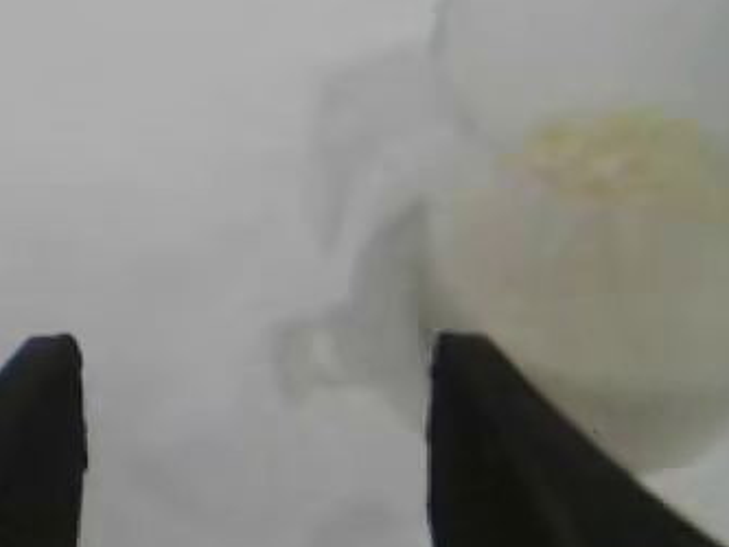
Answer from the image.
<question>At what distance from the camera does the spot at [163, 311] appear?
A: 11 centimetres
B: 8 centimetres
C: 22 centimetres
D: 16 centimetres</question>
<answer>C: 22 centimetres</answer>
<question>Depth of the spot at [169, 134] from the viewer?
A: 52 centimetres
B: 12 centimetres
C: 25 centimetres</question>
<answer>C: 25 centimetres</answer>
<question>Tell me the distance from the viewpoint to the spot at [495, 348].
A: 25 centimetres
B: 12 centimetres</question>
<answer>B: 12 centimetres</answer>
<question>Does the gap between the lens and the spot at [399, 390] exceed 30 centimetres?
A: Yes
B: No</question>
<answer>B: No</answer>
